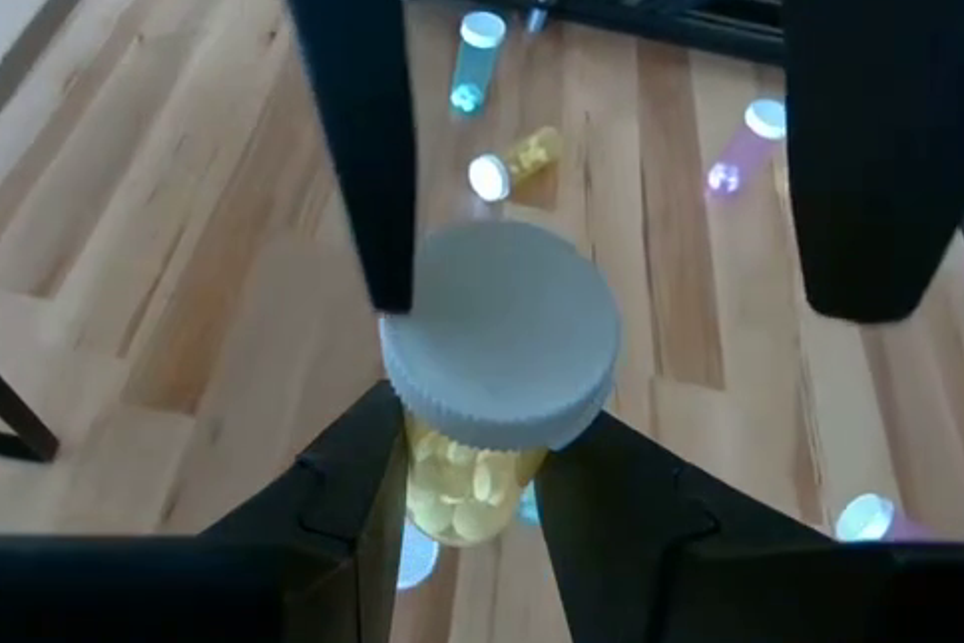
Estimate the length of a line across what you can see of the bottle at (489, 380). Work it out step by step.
True span ≈ 2.4 cm
Opposite edges: (399, 395), (613, 361)
Span in the image = √((613 - 399)² + (395 - 361)²) = 217 px
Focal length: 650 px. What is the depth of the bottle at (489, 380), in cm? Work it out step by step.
Depth = focal length × true span / span in the image = 650 × 2.4 / 217 = 7.2 cm
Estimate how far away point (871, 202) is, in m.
0.06
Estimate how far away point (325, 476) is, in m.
0.07
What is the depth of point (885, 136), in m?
0.06
